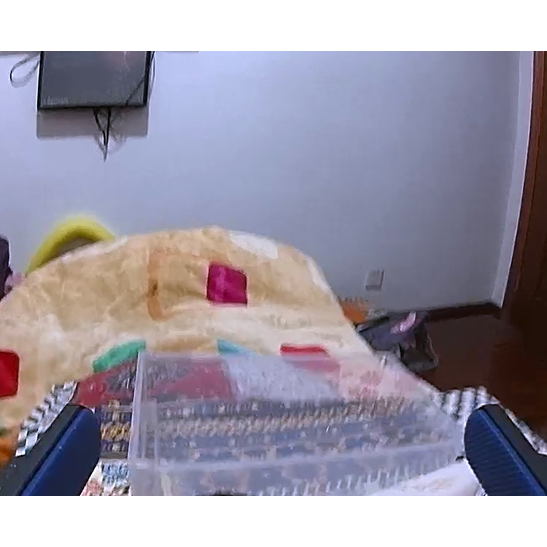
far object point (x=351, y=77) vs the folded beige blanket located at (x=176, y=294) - point (x=351, y=77)
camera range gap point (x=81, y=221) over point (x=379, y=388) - 1.05 m
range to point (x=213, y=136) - 1.59 m
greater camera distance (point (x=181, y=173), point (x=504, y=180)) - point (x=504, y=180)
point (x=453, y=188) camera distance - 2.03 m
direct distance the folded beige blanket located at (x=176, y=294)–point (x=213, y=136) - 0.95 m
